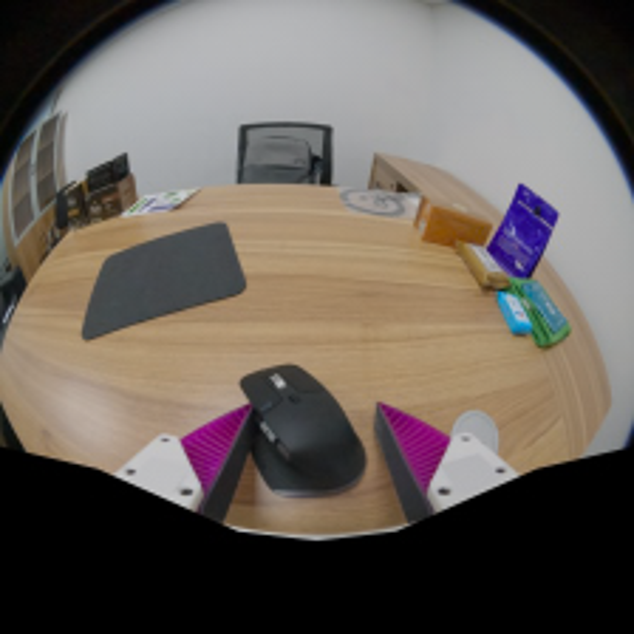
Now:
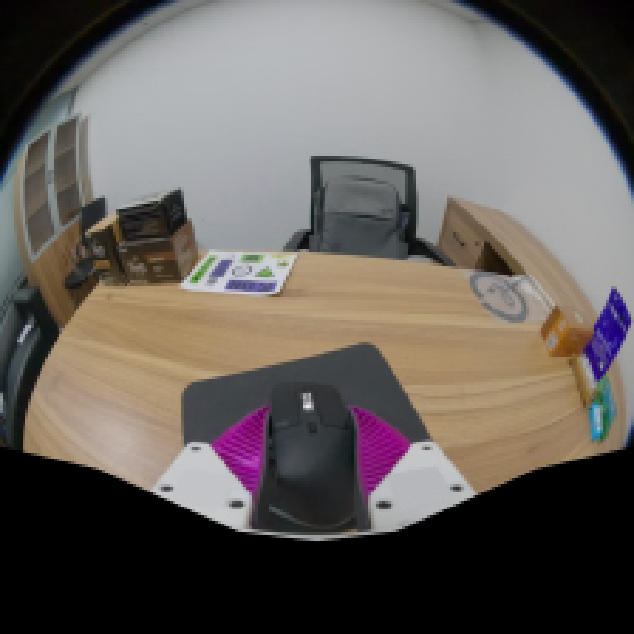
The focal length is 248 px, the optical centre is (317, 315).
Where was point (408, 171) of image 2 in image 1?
[326, 130]
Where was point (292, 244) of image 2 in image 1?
hidden
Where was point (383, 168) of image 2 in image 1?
[302, 128]
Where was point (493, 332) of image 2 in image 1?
[346, 217]
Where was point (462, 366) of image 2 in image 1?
[296, 231]
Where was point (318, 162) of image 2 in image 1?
[245, 129]
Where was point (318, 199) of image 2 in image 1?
[241, 157]
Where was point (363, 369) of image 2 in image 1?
[211, 233]
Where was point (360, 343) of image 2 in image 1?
[216, 222]
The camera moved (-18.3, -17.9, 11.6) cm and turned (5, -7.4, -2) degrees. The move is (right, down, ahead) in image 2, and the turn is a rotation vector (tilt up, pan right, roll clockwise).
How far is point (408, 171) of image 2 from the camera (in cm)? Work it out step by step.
In image 1: (326, 130)
Lens distortion: too large to triangulate
Estimated depth ≈ 83.3 cm
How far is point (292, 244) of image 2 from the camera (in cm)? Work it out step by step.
In image 1: hidden, so can't triangulate
Estimated depth ≈ 80.8 cm
